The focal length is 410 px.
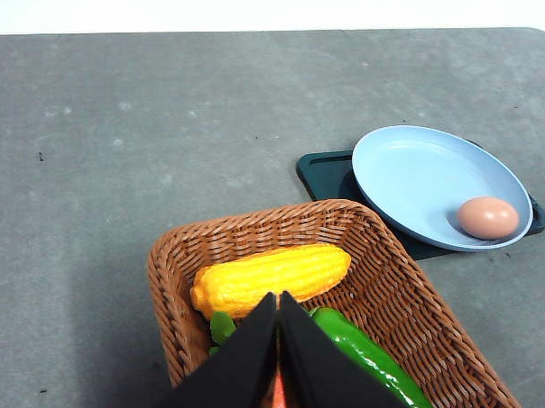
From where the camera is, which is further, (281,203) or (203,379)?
(281,203)

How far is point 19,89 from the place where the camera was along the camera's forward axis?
0.517 metres

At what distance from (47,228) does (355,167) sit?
312 millimetres

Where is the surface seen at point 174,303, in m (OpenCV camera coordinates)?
(-0.064, 0.065, 0.270)

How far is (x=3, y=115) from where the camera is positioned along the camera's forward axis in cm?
47.7

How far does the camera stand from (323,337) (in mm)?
96

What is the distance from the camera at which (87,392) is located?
0.288 m

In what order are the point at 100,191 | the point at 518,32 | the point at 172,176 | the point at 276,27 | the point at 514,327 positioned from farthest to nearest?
the point at 518,32, the point at 276,27, the point at 172,176, the point at 100,191, the point at 514,327

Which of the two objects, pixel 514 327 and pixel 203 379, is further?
pixel 514 327

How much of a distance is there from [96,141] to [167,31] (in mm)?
303

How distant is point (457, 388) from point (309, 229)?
0.528 ft

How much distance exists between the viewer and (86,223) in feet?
1.273

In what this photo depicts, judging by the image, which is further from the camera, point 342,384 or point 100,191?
point 100,191

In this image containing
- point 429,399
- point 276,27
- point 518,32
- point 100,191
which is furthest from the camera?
point 518,32

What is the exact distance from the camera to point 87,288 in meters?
0.343

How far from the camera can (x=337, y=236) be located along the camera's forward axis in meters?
0.368

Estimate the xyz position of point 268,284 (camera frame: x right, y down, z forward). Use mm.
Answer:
(-3, 59, 301)

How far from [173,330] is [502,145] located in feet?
1.771

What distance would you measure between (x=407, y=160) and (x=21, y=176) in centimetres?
43.4

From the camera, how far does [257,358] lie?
8.7 centimetres

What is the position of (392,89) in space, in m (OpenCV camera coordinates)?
(0.195, -0.186, 0.660)

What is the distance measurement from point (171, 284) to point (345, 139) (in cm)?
34.0

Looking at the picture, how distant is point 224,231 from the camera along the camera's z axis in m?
0.328
